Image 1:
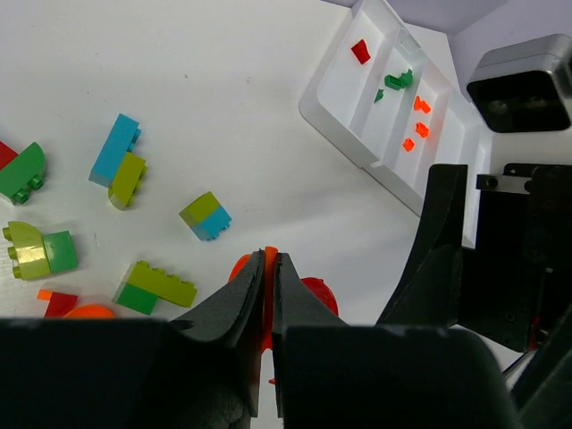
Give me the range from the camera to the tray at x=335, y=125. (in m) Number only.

0.475

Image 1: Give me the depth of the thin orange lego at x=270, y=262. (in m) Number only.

0.130

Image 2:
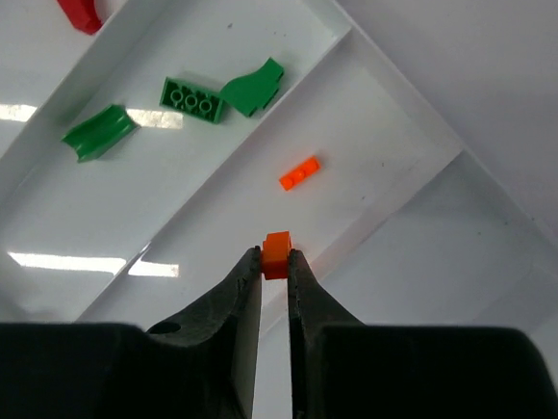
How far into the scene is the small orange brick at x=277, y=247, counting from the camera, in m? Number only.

0.150

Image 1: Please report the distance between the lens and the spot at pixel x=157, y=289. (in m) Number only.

0.321

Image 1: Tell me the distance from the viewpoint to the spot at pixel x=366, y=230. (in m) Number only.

0.523

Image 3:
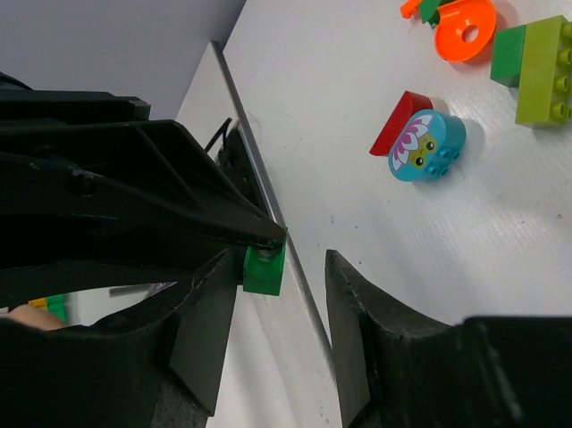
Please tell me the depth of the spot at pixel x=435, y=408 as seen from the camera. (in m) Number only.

0.037

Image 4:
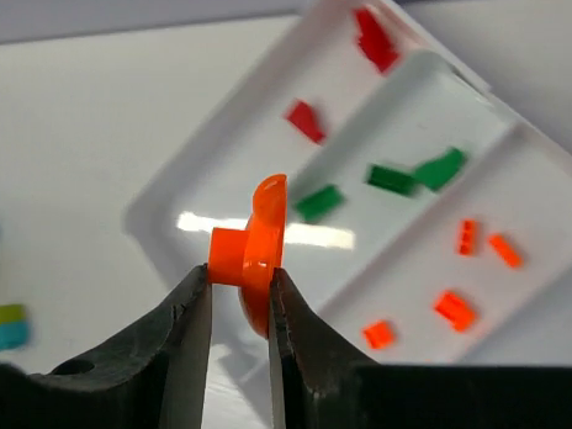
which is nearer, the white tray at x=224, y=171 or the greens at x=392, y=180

greens

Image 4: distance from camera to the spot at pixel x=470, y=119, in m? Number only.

0.346

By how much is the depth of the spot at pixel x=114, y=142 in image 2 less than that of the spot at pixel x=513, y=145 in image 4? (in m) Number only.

0.119

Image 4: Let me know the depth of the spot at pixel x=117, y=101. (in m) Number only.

0.482

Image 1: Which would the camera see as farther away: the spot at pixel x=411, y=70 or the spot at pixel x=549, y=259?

spot at pixel x=411, y=70

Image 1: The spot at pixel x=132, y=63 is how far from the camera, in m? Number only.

0.370

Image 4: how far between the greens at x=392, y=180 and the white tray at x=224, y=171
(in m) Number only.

0.147

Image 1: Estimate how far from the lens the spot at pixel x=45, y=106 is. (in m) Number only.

0.321

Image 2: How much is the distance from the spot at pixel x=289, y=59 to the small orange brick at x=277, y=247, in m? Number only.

0.111

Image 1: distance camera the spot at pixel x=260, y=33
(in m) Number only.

0.470

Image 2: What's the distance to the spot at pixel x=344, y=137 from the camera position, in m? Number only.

0.213

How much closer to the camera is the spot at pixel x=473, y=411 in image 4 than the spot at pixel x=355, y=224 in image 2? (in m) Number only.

0.190

